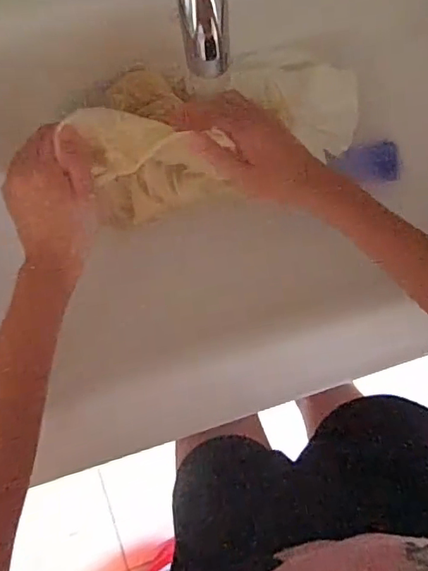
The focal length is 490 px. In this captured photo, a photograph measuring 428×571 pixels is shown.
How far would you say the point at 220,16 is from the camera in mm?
211

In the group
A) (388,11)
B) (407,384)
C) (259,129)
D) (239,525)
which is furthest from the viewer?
(407,384)

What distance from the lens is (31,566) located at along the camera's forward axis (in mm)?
1497

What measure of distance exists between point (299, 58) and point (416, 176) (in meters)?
0.189

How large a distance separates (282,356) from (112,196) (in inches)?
10.87

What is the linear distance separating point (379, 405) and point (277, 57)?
437 millimetres

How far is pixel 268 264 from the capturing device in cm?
60.7

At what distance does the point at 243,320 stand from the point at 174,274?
0.331 ft

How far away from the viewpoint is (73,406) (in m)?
0.557

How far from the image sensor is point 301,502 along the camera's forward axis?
0.569 metres

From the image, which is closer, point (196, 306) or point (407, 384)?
point (196, 306)

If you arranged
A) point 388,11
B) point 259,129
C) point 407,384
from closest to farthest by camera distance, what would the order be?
point 259,129 < point 388,11 < point 407,384

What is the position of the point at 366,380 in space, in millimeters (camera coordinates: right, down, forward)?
(466, 278, 1511)

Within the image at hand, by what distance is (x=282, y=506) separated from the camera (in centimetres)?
57.2

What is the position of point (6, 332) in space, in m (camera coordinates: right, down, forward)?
(-0.154, 0.030, 0.412)

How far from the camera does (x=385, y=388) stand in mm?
1517

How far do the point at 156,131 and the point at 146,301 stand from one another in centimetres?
24.0

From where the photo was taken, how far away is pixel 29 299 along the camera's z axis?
41.5 centimetres

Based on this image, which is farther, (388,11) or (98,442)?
(98,442)

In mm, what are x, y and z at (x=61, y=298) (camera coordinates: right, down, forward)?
(-118, 5, 421)

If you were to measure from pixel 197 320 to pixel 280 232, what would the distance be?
145 mm

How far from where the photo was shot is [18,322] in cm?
41.4

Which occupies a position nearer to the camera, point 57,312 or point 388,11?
point 57,312
